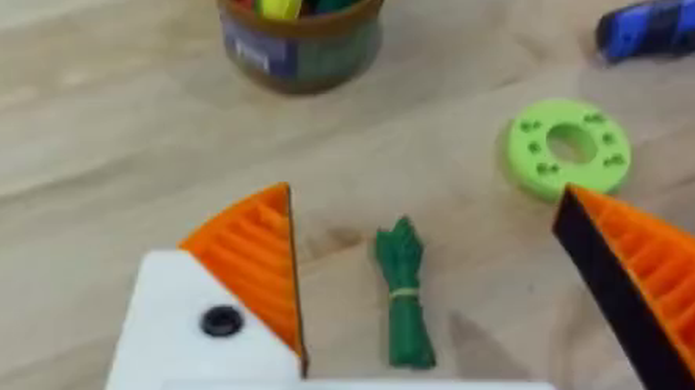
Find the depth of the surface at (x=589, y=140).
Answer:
18 inches
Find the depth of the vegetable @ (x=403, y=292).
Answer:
15 inches
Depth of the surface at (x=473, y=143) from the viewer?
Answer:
19 inches
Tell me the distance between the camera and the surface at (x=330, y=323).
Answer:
16 inches
